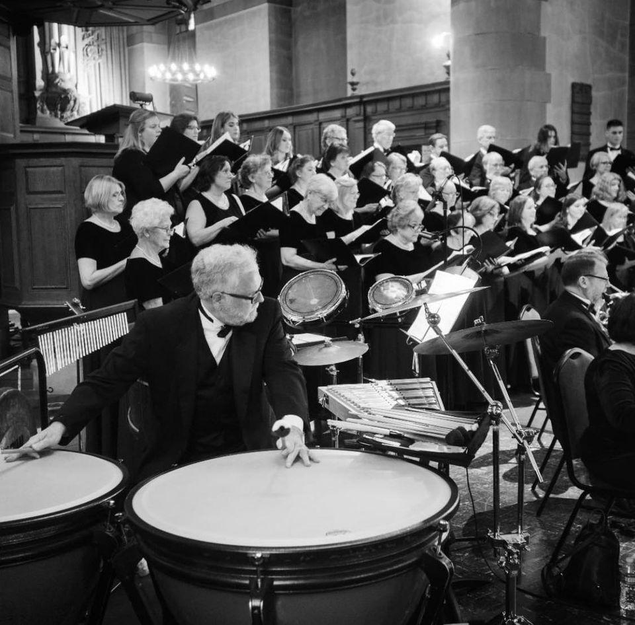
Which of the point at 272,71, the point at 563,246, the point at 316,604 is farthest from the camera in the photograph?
the point at 272,71

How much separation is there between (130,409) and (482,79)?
824 centimetres

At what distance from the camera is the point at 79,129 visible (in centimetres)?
1071

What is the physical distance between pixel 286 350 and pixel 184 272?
0.98 m

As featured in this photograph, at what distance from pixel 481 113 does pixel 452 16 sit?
141cm

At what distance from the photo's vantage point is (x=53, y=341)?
10.1 ft

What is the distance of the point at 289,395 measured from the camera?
2711mm

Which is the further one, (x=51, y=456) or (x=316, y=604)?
(x=51, y=456)

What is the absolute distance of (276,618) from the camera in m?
1.65

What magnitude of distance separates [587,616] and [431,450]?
990 mm

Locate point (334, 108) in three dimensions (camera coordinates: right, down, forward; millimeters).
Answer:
(286, -3470, 13398)

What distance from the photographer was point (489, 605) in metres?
2.88

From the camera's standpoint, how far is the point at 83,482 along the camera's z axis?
2.06 metres

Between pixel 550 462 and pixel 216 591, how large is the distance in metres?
3.34

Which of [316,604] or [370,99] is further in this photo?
[370,99]

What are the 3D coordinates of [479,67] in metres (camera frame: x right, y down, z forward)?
(2.13, -3.21, 10.37)

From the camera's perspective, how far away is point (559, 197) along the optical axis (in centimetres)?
793

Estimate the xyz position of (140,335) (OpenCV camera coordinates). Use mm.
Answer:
(-606, 78, 2709)

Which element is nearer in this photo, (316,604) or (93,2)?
(316,604)

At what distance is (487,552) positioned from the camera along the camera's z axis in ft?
11.0

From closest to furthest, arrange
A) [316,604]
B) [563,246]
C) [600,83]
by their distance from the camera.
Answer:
[316,604] → [563,246] → [600,83]

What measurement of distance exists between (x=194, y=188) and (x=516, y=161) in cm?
400

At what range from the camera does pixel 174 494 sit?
1960 millimetres
